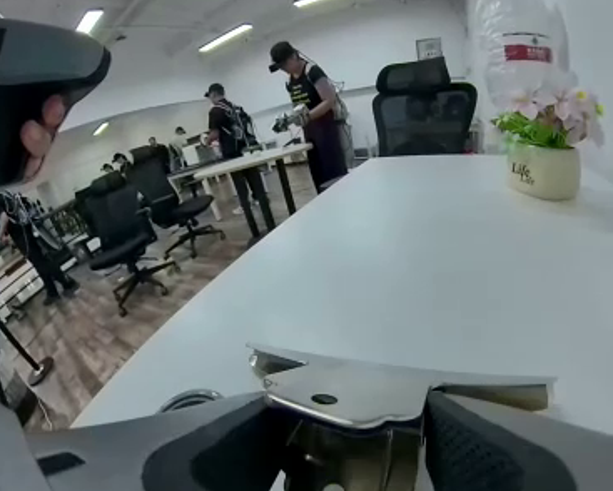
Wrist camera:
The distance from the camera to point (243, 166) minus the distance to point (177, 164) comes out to -83 in.
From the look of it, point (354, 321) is 7 in from the camera.
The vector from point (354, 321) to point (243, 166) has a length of 68 in.
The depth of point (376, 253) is 10 in.
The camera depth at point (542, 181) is 11 in.
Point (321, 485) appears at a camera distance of 3 in.
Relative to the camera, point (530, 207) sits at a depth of 10 in.
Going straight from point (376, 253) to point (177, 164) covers 170 in.
